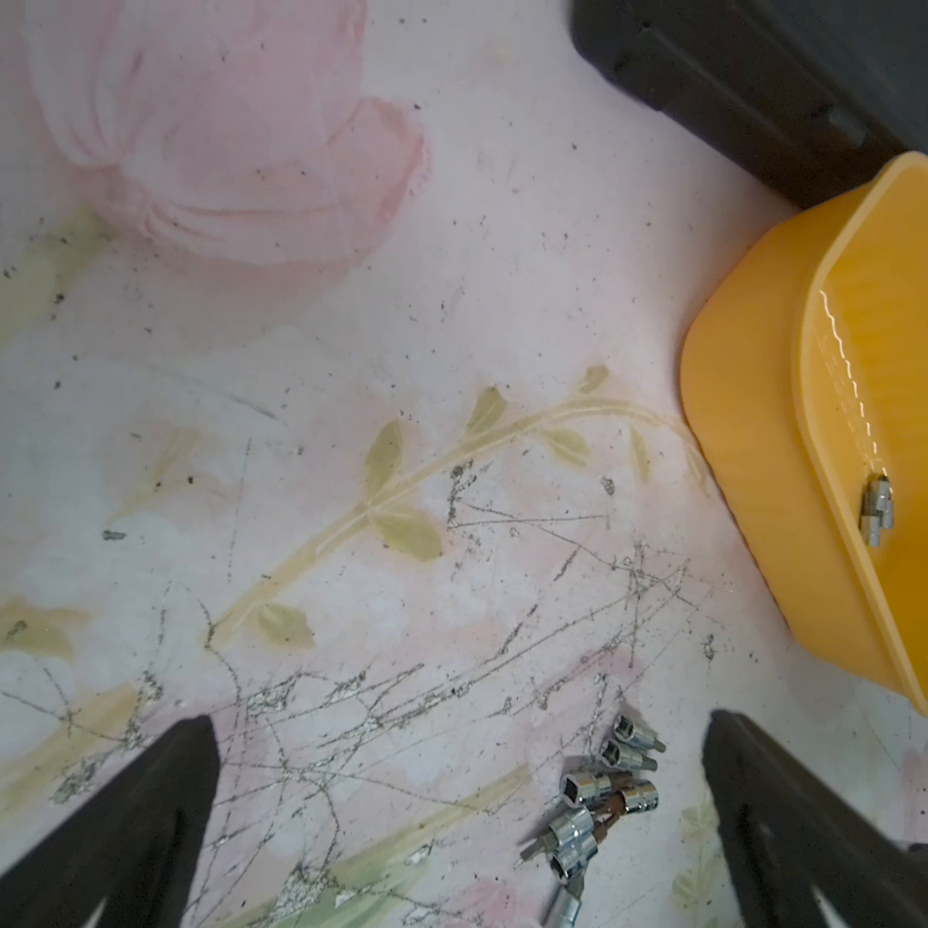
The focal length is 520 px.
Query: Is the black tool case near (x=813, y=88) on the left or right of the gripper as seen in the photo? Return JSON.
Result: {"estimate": "right"}
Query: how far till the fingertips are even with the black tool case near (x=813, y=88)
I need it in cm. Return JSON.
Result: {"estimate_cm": 18.5}
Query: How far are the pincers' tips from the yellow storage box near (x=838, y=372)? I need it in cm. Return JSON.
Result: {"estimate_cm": 33.8}
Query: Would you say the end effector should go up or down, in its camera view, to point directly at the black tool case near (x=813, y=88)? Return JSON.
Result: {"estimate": "up"}
